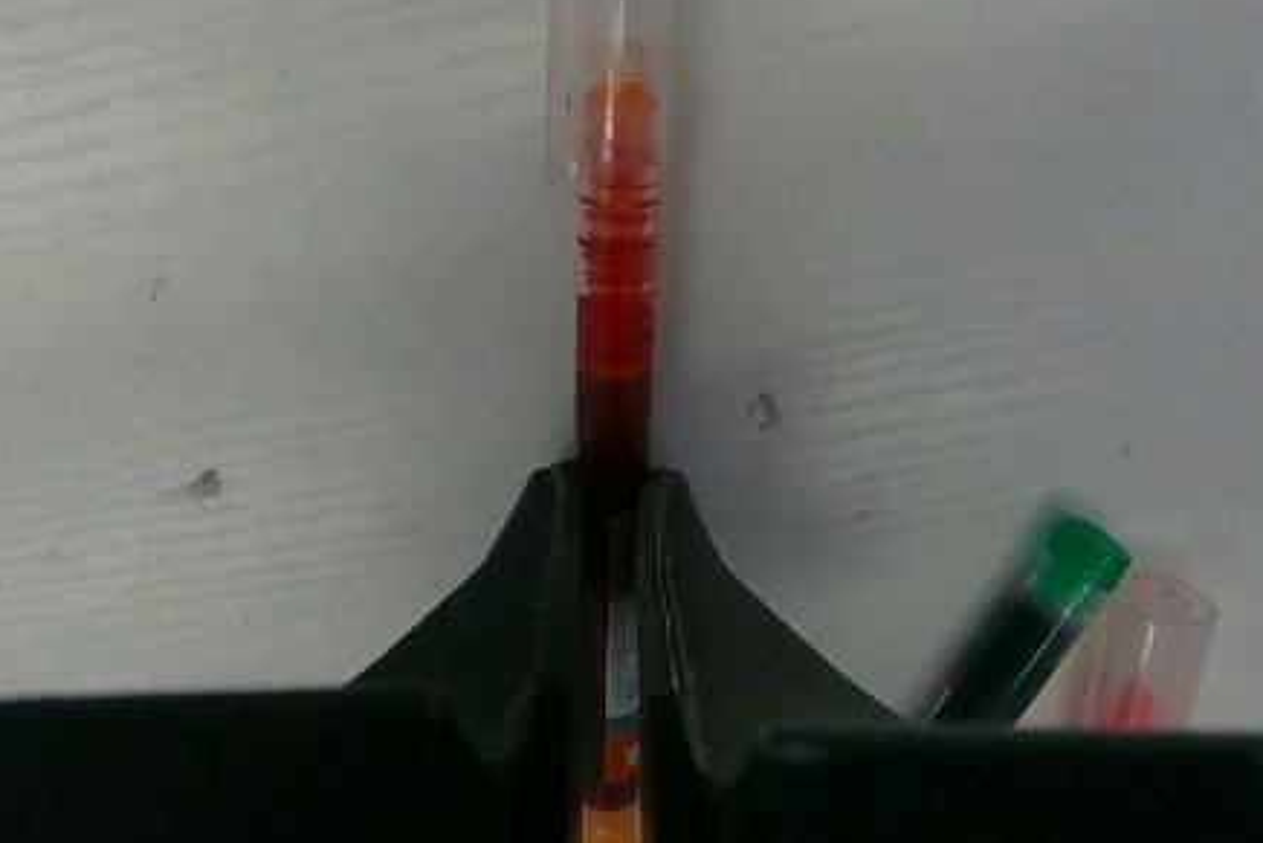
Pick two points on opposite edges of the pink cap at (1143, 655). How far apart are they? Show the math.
True size ≈ 1.6 cm
Endpoints: (1084, 639), (1201, 671)
Size in pixels = √((1201 − 1084)² + (671 − 639)²) = 121 px
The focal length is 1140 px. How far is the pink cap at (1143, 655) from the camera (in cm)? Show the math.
Distance = focal length × true size ÷ size in pixels = 1140 × 1.6 ÷ 121 = 15.1 cm
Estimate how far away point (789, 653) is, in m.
0.092
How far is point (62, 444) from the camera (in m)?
0.153
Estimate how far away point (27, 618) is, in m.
0.160
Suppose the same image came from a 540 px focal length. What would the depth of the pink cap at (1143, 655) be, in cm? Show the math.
Distance = focal length × true size ÷ size in pixels = 540 × 1.6 ÷ 121 = 7.1 cm
